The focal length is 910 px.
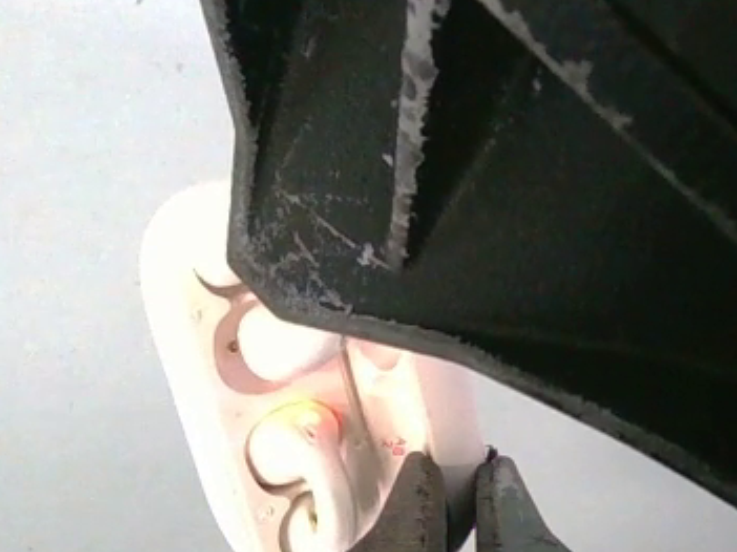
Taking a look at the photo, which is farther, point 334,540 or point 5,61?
point 5,61

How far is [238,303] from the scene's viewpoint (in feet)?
0.456

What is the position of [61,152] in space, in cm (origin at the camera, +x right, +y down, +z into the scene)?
(-10.2, -4.1, 32.3)

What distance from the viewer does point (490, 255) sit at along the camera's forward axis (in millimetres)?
84

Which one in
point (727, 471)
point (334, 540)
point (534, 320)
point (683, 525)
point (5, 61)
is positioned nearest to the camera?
point (727, 471)

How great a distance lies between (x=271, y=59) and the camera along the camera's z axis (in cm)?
9.2

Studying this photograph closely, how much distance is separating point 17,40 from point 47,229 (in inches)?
2.40

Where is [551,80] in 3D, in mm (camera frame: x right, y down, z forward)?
(14, -15, 70)

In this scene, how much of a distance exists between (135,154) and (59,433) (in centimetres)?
10.3

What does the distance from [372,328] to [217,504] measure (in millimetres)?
51

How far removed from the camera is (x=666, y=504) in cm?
47.6

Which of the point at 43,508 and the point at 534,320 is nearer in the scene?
the point at 534,320

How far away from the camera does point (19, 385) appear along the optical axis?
1.060 ft

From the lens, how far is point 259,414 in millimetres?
138

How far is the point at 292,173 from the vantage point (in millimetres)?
103

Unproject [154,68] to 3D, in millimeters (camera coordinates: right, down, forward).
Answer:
(-73, -72, 334)

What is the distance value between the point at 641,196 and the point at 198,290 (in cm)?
8.2

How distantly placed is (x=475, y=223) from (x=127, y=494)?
291 mm

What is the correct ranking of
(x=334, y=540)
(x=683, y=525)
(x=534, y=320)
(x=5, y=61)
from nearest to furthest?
1. (x=534, y=320)
2. (x=334, y=540)
3. (x=5, y=61)
4. (x=683, y=525)

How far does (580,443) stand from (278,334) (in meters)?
0.334

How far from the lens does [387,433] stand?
0.450 ft

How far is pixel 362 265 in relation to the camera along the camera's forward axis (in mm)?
102
